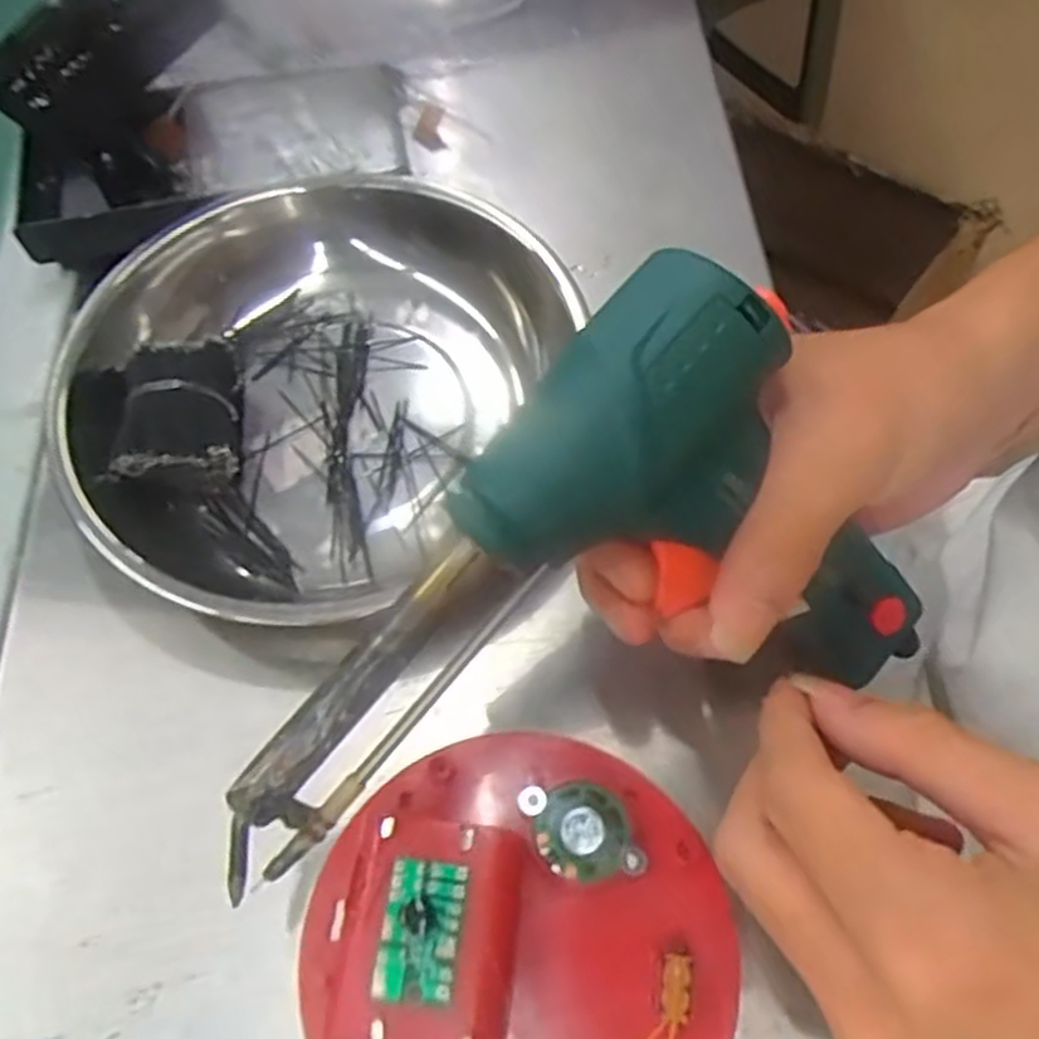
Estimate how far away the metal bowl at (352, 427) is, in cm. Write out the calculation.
Edge pixels: (428, 184), (157, 595)
Real size ≈ 18.4 cm
Size in pixels = √((428 − 157)² + (595 − 184)²) = 492 px
Focal length ≈ 880 px
Depth = focal length × real size ÷ size in pixels = 880 × 18.4 ÷ 492 = 32.9 cm
